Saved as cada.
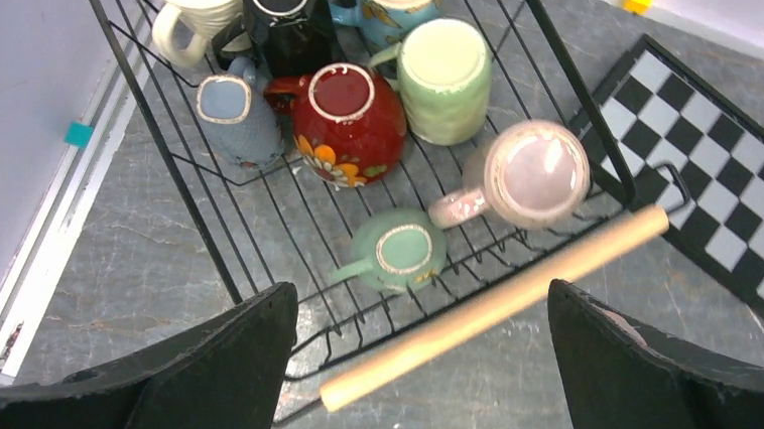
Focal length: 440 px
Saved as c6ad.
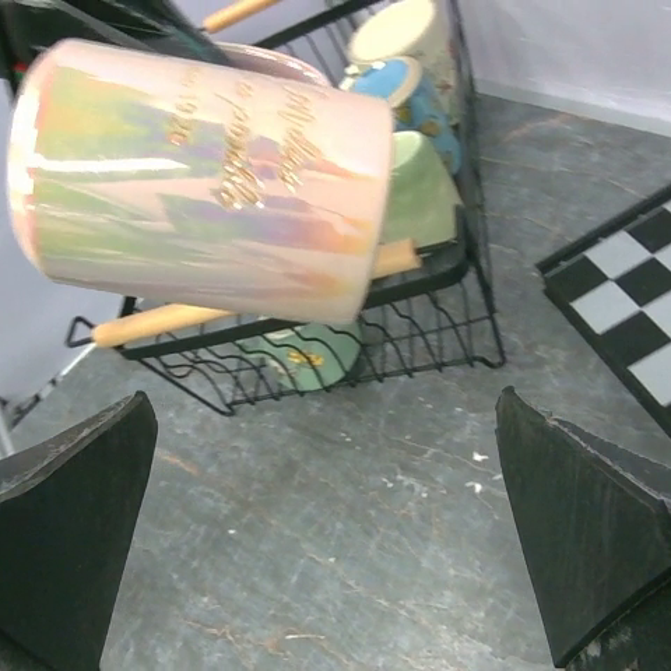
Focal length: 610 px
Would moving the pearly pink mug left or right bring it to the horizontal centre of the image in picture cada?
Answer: left
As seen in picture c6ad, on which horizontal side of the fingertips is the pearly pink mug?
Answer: left
